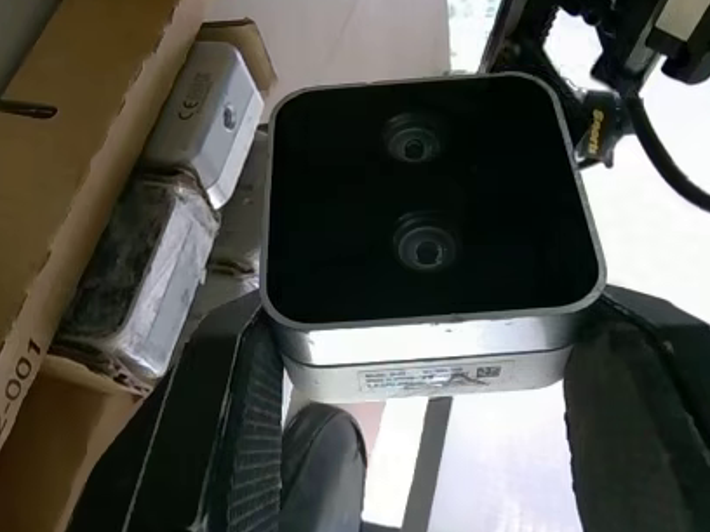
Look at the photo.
the point at (474, 212) → the point at (143, 345) length (cm) = 8.9
the point at (147, 416) → the point at (14, 82) length (cm) = 12.1
the point at (470, 171) → the point at (143, 319) length (cm) = 8.6
